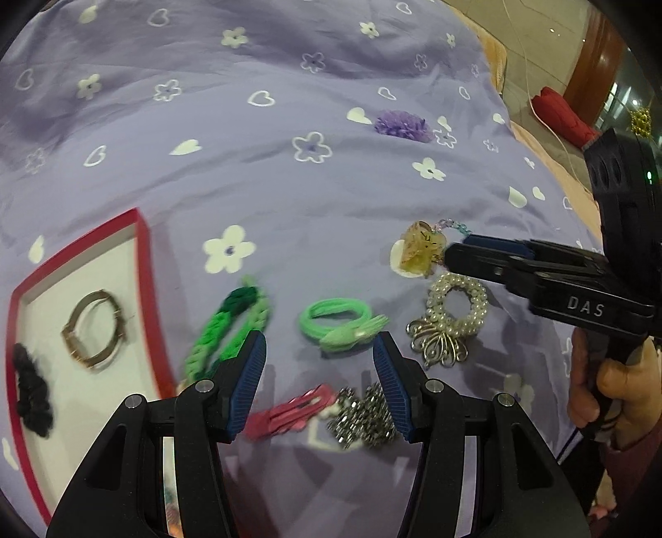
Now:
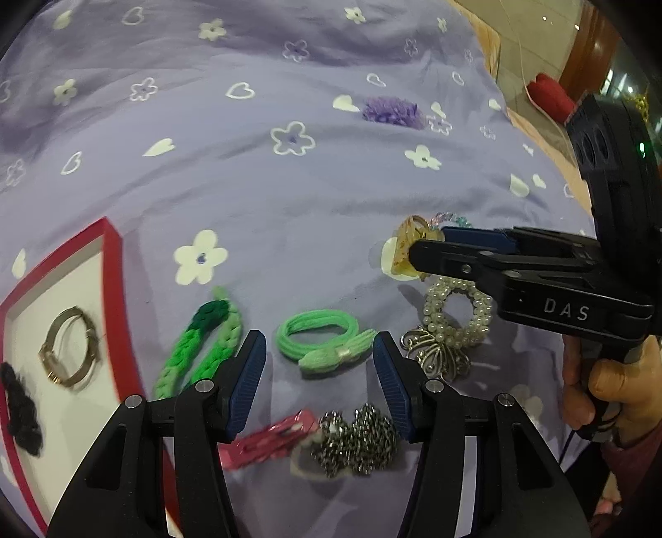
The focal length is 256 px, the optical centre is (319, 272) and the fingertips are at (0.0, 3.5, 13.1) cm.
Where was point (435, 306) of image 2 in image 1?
[437, 300]
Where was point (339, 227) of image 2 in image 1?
[354, 228]
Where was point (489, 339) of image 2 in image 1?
[484, 330]
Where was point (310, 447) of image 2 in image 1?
[328, 418]
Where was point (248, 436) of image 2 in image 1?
[273, 408]
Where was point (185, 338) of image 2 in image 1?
[216, 319]
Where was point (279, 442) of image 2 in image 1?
[299, 413]
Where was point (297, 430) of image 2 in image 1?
[316, 403]
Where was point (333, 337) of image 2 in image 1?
[350, 321]
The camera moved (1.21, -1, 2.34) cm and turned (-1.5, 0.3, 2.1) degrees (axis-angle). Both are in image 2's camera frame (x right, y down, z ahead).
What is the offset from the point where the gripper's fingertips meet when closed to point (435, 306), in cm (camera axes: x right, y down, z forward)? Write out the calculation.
Match in image 1: (437, 300)
Lens distortion: too large to triangulate
Depth ≈ 16.0 cm
Right of the camera ≈ 7.9 cm
Down from the camera ≈ 2.3 cm
Offset = (right, down, depth) - fingertips = (7.9, 2.3, 16.0) - (0.0, 3.5, 13.1) = (7.9, -1.2, 2.9) cm
Is that point where the fingertips would close? no
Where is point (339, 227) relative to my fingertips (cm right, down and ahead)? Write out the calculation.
Match in image 1: (354, 228)
Lens distortion: small
With the camera's turn undone = (354, 228) rotated by (1.5, -0.3, -2.1) degrees = (351, 220)
Disparity in x = 351 - 339 = 12 px
Pixels from centre = 351 - 319 = 32 px
Depth = (focal length × move right - pixels from centre × move ahead) / disparity = (256 × 1.21 - 32 × 2.34) / 12 = (309.76 - 74.88) / 12 = 234.88 / 12 = 19.6 cm
Right of the camera = (x - centre x) × depth / focal length = (339 - 319) × 19.6 / 256 = 1.5 cm
Down from the camera = (y - centre y) × depth / focal length = (227 - 272) × 19.6 / 256 = -3.4 cm
Offset = (right, down, depth) - fingertips = (1.5, -3.4, 19.6) - (0.0, 3.5, 13.1) = (1.5, -6.9, 6.5) cm
Is that point where the fingertips would close? no
